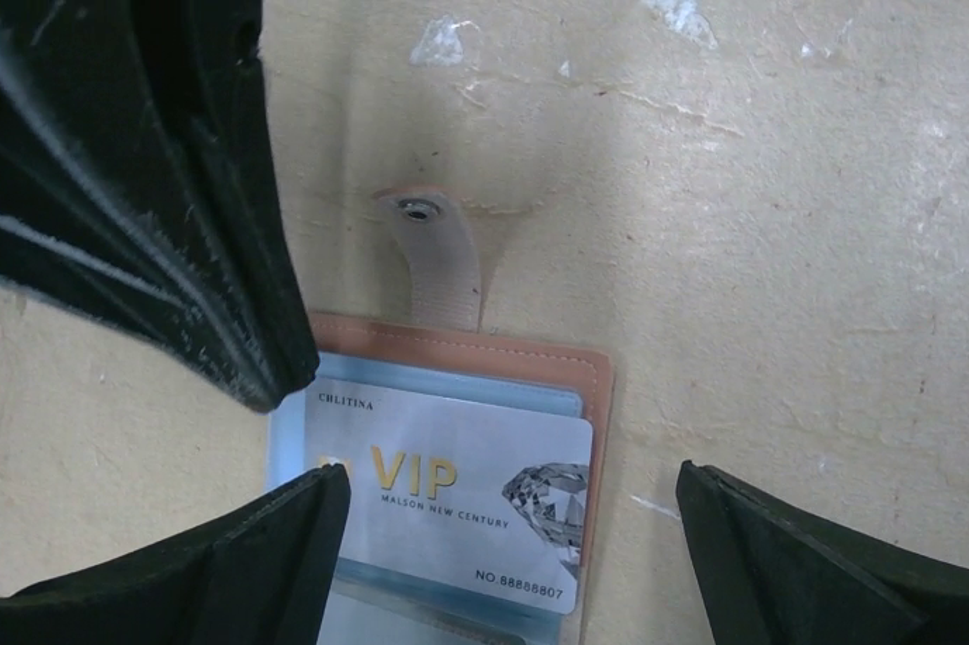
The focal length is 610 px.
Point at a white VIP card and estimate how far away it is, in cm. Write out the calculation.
Pixel: (467, 470)
Edge pixels: (428, 579), (456, 399)
Span in pixels = sqrt((456 - 428)**2 + (579 - 399)**2) = 182 px
Physical span ~ 5.3 cm
Distance from the camera = focal length * physical span / span in pixels = 610 * 5.3 / 182 = 17.8 cm
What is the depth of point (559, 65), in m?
0.18
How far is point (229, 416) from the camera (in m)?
0.20
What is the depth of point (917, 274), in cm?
15.1
